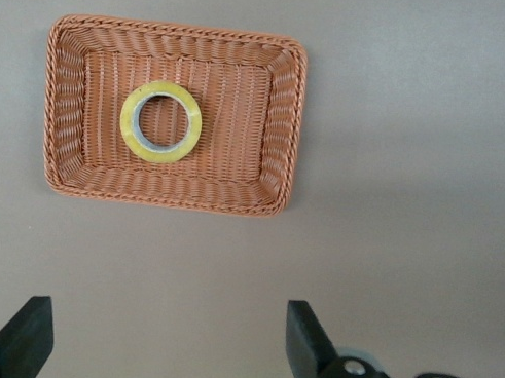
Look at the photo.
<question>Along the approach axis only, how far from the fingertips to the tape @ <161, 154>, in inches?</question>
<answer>15.8in</answer>
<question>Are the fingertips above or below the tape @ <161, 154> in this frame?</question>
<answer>Below</answer>
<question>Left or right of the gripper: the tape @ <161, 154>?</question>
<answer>Left</answer>
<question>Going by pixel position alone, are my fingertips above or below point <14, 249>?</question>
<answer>Below</answer>
